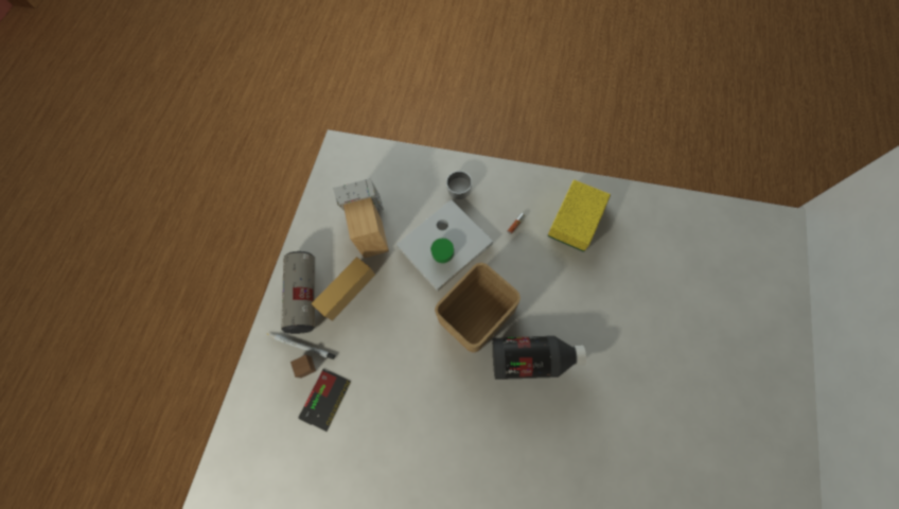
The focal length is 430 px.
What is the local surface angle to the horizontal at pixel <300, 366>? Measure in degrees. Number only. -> 1
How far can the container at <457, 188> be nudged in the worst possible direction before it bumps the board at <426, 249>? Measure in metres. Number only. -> 0.011
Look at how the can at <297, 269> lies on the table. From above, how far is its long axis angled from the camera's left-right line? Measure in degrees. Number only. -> 84
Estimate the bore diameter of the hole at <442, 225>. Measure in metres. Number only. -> 0.022
